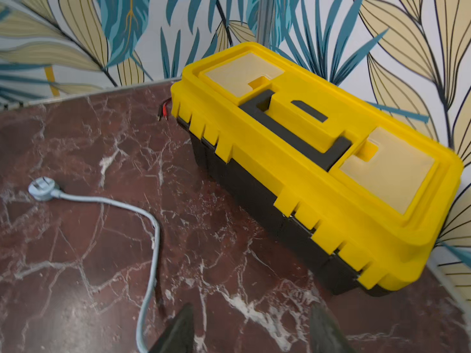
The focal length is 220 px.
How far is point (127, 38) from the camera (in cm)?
55.0
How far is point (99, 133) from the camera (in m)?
0.461
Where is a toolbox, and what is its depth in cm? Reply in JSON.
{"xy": [314, 167], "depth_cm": 21.3}
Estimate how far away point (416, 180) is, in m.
0.219
